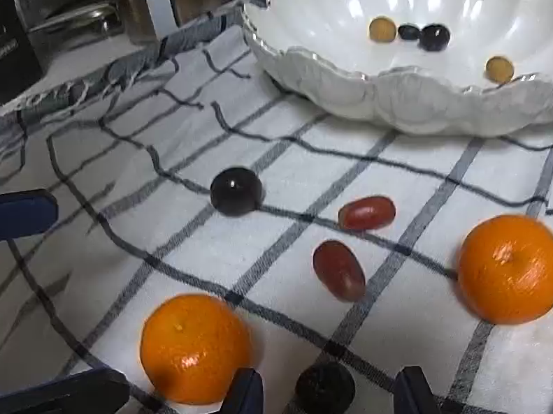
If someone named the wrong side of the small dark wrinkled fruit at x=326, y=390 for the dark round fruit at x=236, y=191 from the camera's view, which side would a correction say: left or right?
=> Left
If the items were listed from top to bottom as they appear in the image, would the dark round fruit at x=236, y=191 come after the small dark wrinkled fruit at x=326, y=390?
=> No
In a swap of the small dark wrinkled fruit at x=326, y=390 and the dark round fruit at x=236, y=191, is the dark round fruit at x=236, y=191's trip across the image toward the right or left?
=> Right
